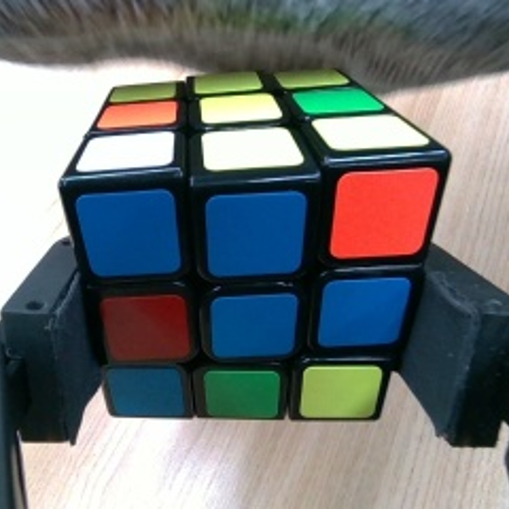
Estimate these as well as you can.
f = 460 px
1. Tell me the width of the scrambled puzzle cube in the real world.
5.8 centimeters.
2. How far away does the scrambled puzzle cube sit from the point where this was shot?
7.7 centimeters.
